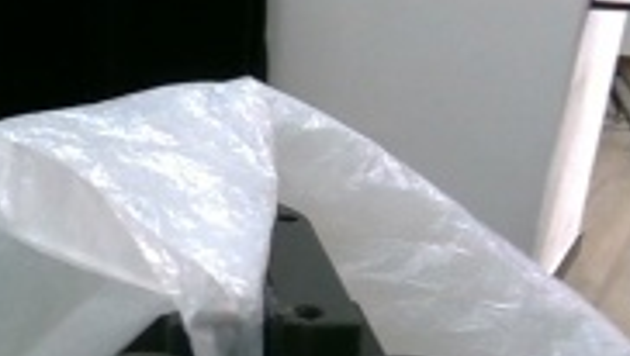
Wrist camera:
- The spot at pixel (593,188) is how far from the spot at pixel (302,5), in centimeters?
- 172.4 centimeters
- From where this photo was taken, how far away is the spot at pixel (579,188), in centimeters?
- 232.7 centimeters
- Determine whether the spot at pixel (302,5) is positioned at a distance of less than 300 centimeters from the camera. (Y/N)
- Y
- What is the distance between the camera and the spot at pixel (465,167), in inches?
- 74.3 inches
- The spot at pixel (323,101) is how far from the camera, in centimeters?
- 199.2 centimeters
